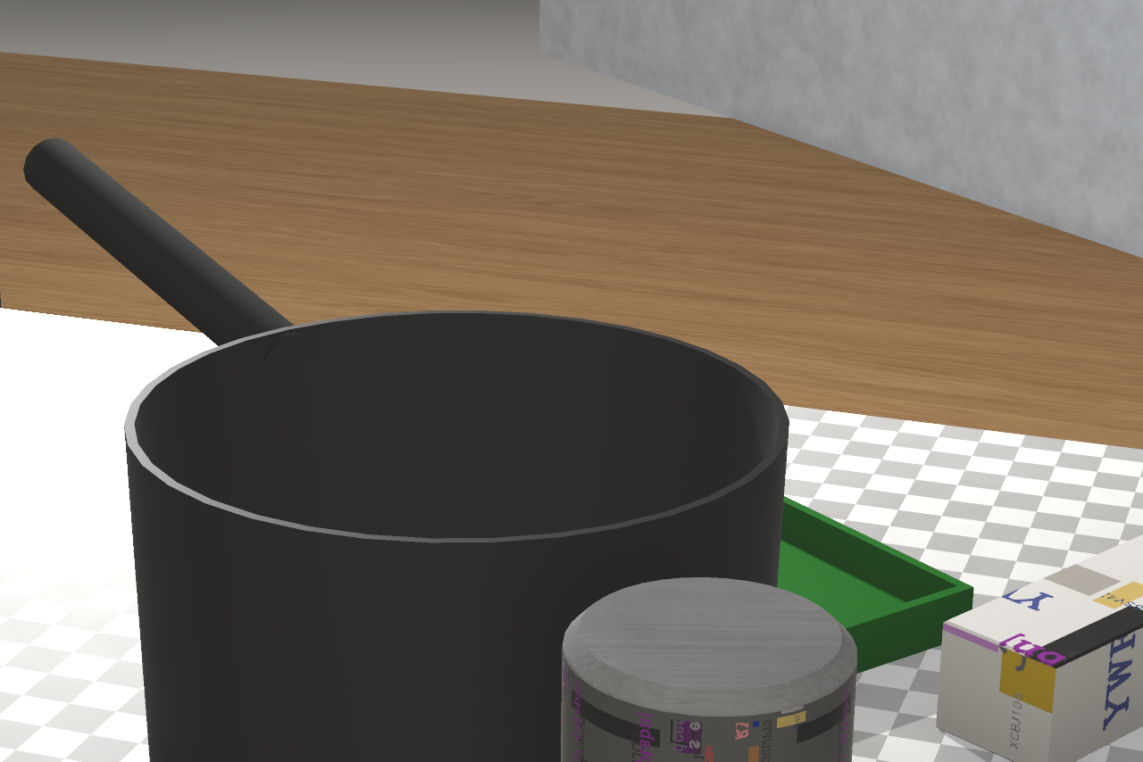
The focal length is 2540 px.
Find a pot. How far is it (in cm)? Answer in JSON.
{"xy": [405, 462], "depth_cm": 87.4}
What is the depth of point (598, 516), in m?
0.871
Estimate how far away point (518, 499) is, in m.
0.879
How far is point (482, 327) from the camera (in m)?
0.861
